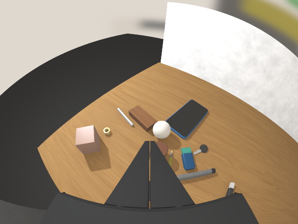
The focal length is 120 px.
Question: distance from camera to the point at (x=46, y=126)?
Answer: 103.5 cm

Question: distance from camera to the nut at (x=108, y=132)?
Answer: 27.4 cm

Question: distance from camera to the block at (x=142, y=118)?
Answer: 30.1 cm

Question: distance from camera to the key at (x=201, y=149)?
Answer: 26.1 cm

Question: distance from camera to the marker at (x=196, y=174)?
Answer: 20.8 cm

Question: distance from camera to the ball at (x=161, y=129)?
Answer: 25.4 cm

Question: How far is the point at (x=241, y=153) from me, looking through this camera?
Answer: 25.1 cm

